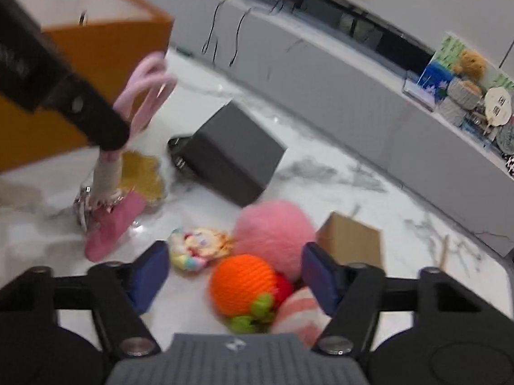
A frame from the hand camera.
Do you think the orange crocheted ball is too wide for the gripper fingers if they open to 7 cm? Answer yes or no. No
To reach the pink keychain, does the pink pom-pom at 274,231 need to go left or right, judging by the image? Left
What 3D move in camera directions (left/right, up/down, forward/back) takes the orange crocheted ball at 239,278 to the position of the pink keychain at 106,213? 8 cm left; 4 cm up; 0 cm forward
